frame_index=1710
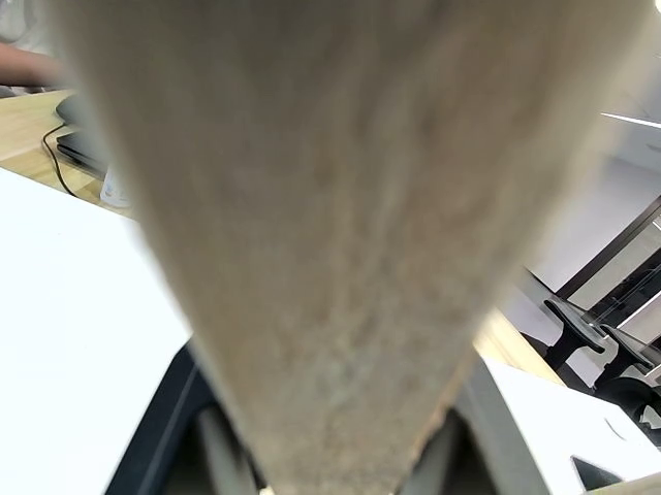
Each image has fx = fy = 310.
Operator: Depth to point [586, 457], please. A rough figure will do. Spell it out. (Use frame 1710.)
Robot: fifty-one centimetres
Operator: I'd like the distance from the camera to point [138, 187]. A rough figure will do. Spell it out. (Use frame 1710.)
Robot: four centimetres
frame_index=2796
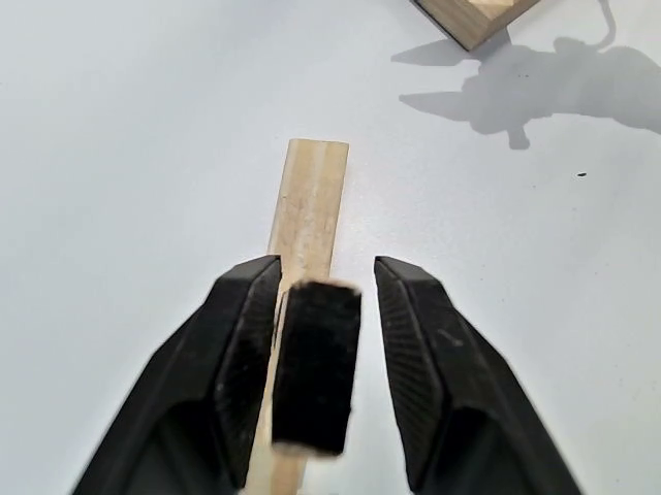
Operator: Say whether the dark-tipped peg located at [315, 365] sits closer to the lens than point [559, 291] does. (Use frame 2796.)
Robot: yes
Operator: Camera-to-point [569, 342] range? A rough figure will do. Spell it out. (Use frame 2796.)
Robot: twenty centimetres
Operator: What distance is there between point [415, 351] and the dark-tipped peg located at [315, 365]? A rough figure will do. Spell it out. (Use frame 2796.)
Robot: three centimetres
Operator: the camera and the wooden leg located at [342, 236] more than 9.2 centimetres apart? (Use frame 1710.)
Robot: no
